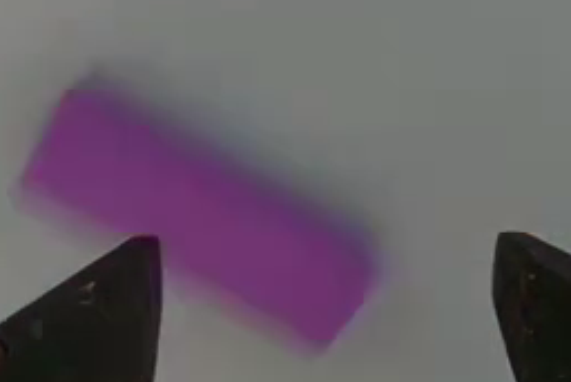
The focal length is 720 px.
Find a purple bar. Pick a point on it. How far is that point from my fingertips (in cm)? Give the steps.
Where the fingertips would meet: pixel (329, 267), depth ≈ 11.0 cm
Purple bar: pixel (130, 175), depth ≈ 14.4 cm
Forward = object depth - fingertip depth = 14.4 - 11.0 = 3.4 cm
Right of the fingertips ≈ -3.6 cm
Down from the fingertips ≈ -1.2 cm
Straight-line distance = √(forward² + right² + down²) = √(3.4² + (-3.6)² + (-1.2)²) = 5.1 cm
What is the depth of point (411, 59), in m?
0.147
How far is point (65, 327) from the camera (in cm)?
7.3
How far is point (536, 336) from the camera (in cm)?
9.1
